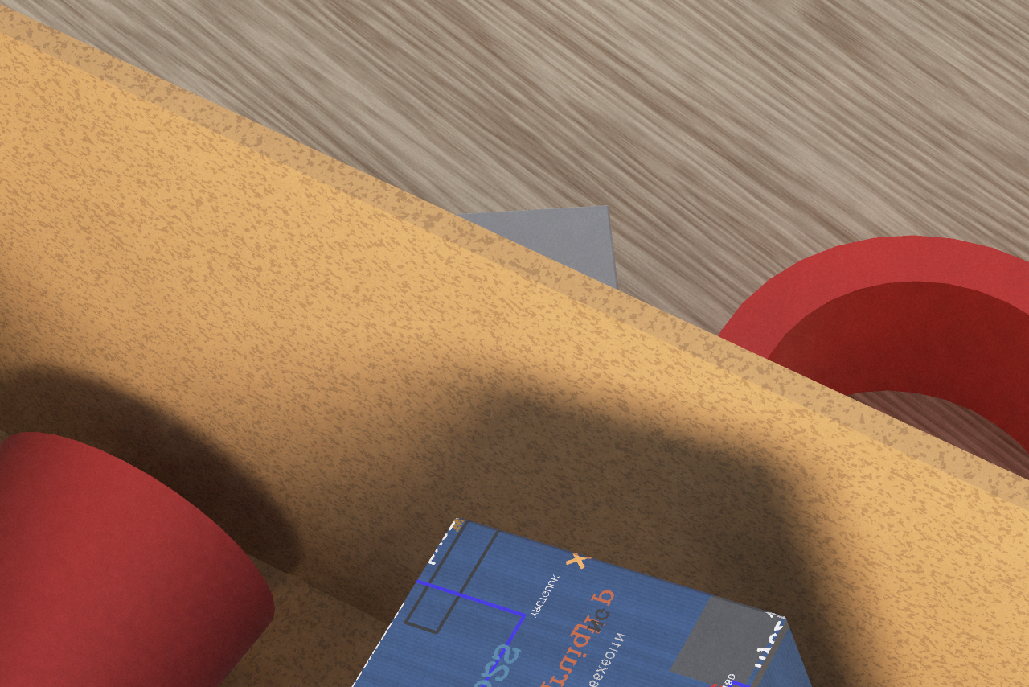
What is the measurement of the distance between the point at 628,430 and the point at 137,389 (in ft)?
0.44

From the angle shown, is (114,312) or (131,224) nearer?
(131,224)

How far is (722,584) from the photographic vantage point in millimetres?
543

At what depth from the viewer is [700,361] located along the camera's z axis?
1.581 ft

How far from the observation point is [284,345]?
0.55m

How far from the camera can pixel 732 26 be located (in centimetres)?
72.6

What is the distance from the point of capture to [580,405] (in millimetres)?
515

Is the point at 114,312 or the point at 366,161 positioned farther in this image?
the point at 366,161

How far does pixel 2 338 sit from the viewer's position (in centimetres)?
61.9

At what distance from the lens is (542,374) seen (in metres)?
0.51

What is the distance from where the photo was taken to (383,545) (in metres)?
0.61

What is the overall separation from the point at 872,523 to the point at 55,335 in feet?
0.63

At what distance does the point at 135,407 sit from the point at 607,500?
123mm

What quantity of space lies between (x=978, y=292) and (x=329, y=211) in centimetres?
18.5

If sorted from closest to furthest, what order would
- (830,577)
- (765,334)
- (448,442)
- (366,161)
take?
(830,577) → (448,442) → (765,334) → (366,161)

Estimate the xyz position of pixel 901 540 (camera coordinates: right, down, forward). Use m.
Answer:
(0.065, 0.033, 0.496)

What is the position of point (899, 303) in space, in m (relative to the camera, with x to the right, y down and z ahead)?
(0.084, -0.009, 0.641)

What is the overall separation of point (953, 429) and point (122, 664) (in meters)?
0.21

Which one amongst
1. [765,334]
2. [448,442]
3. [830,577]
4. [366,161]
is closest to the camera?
[830,577]

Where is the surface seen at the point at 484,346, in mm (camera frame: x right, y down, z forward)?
(-5, 0, 515)

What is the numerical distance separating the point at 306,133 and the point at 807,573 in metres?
0.23

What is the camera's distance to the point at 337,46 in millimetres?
721
